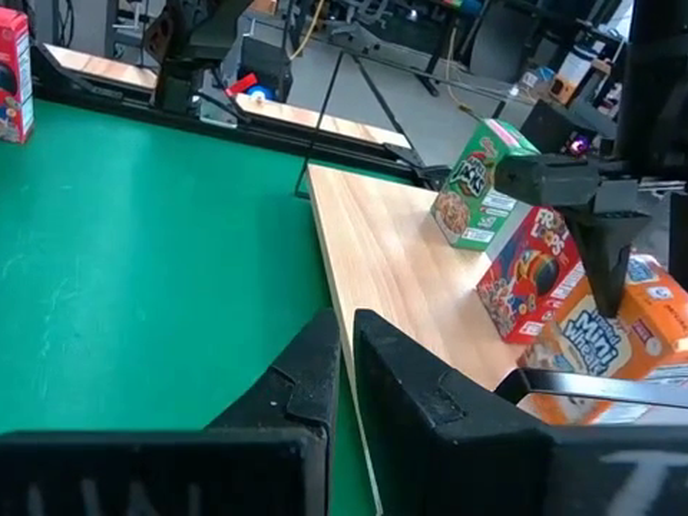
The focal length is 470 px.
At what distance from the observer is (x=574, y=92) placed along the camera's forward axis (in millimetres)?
3540

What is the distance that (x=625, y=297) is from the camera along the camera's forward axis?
11.33 inches

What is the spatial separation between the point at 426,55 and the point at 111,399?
15.929 ft

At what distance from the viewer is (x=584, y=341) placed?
0.314 m

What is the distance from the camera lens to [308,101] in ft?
10.176

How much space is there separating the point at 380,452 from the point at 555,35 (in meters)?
5.333

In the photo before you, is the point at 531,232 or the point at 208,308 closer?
the point at 208,308

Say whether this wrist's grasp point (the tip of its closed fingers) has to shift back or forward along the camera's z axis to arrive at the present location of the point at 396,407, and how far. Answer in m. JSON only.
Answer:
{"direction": "back", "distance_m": 0.037}

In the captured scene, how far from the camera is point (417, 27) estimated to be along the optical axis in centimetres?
441.5

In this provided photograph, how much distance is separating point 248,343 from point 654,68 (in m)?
0.311

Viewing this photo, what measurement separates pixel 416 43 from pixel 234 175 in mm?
4476

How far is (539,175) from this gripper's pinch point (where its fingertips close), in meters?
0.171

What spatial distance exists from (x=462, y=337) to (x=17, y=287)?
0.354 metres

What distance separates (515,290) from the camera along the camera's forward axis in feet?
1.369

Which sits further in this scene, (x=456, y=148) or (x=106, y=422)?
(x=456, y=148)

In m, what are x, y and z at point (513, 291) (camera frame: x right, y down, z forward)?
(0.147, 0.029, 0.419)

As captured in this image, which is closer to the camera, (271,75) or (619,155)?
(619,155)

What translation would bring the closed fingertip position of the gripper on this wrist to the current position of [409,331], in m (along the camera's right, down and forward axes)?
(0.050, 0.042, 0.279)

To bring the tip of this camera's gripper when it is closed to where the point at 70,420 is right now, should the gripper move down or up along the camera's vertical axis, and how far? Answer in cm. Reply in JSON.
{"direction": "down", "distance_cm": 8.2}

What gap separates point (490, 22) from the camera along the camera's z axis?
449.9 centimetres

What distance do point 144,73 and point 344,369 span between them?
1.858 ft

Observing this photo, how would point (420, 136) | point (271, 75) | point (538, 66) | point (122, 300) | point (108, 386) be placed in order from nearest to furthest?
point (108, 386), point (122, 300), point (271, 75), point (420, 136), point (538, 66)

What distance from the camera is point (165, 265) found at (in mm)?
403

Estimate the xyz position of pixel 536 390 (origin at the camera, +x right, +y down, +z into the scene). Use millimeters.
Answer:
(71, 49, 179)

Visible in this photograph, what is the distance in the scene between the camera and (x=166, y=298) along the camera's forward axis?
374 mm

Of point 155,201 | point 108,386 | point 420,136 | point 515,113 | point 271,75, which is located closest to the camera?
point 108,386

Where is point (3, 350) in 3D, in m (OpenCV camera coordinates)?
(-0.224, 0.061, 0.291)
